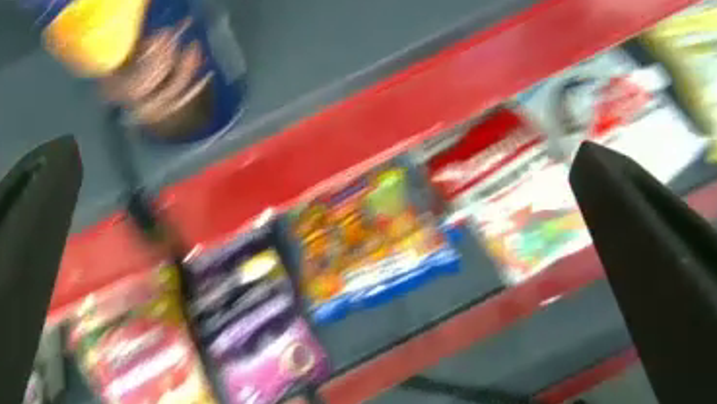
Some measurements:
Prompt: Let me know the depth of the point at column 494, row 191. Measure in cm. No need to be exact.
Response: Close to 70 cm.

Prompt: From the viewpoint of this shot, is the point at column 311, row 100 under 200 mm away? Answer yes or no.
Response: No

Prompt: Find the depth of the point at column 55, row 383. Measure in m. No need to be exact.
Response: The point at column 55, row 383 sits about 0.71 m away.

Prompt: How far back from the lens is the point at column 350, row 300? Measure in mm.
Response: It's about 674 mm away.

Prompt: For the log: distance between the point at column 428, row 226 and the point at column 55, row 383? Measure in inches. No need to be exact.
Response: Looks like 18 in.

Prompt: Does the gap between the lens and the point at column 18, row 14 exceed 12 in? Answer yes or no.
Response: Yes

